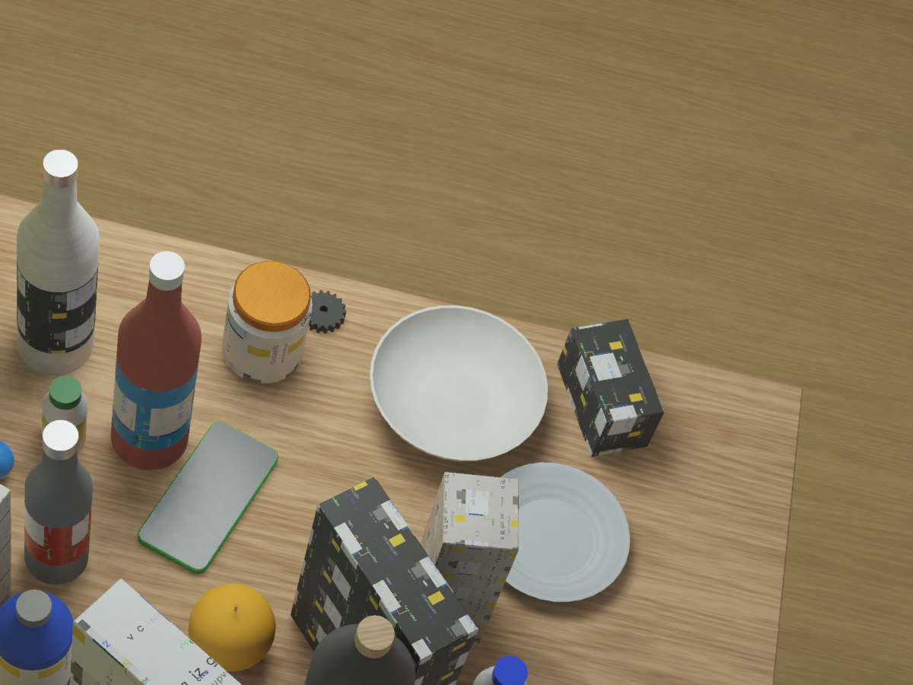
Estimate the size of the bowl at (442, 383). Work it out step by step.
Physical size ≈ 17.9 cm
Edge pixels: (370, 383), (546, 383)
Size in the image = 546 - 370 = 176 px
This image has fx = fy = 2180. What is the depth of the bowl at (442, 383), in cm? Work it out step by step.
Distance = focal length × physical size / size in the image = 2180 × 17.9 / 176 = 221.7 cm
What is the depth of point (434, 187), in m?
3.243
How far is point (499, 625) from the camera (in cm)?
210.2
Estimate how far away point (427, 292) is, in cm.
314.0
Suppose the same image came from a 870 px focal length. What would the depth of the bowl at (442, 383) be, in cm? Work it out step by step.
Distance = focal length × physical size / size in the image = 870 × 17.9 / 176 = 88.5 cm
